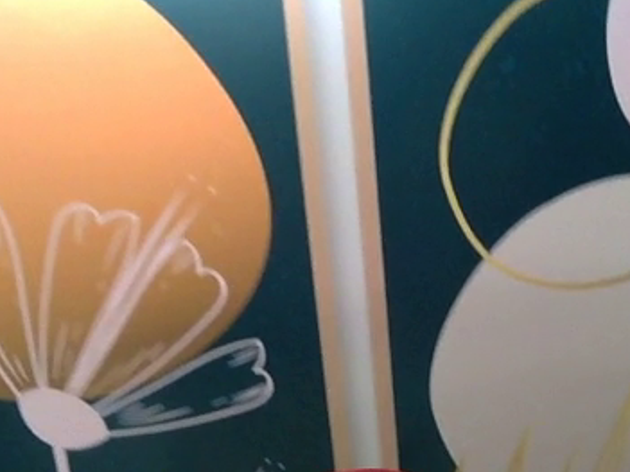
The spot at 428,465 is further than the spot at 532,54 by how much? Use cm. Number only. 6.3
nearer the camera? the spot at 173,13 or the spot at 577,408 spot at 173,13
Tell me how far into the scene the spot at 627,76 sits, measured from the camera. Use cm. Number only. 41.2
